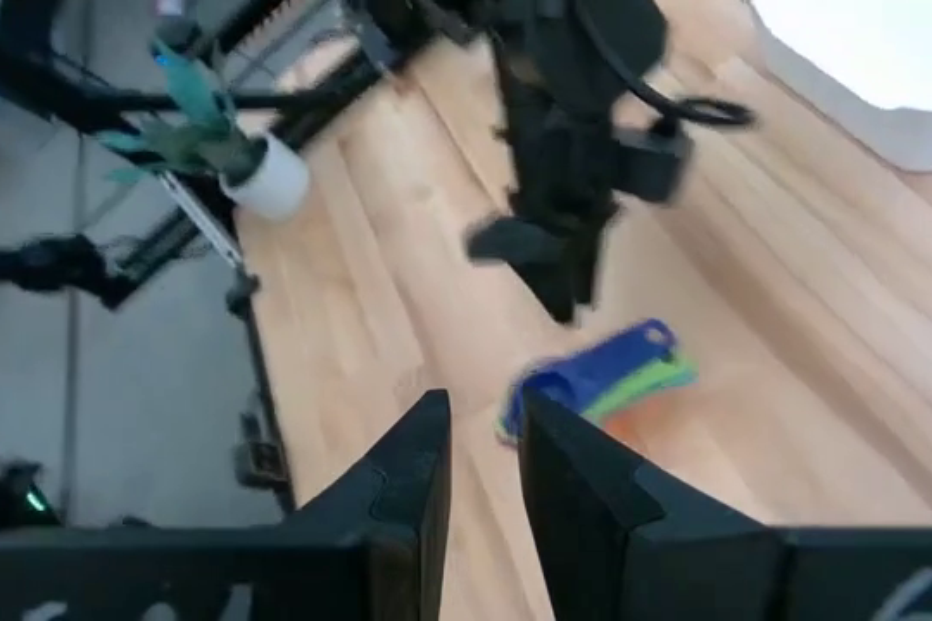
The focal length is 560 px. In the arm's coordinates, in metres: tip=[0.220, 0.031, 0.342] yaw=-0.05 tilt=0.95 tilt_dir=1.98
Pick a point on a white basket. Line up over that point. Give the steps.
White basket: pixel (925, 126)
Spot straight below the gripper: (721, 532)
Gap right in the image ≈ 0.174 m
Gap up in the image ≈ 0.230 m
Image right, in the arm's axes = (cos(yaw), sin(yaw)) = (cos(-0.05), sin(-0.05)) = (0.999, -0.050)
Image up, in the arm's axes = (-sin(yaw), cos(yaw)) = (0.050, 0.999)
Move = gap right · image right + gap up · image up = 0.174 · (0.999, -0.050) + 0.230 · (0.050, 0.999) = (0.185, 0.221) m
New position = tip + move = (0.220, 0.031) + (0.185, 0.221) = (0.405, 0.252) m
Distance to move = √(0.185² + 0.221²) = 0.288 m
Lined up before moving (within 0.02 m)? 0.288 ≥ 0.02, so no
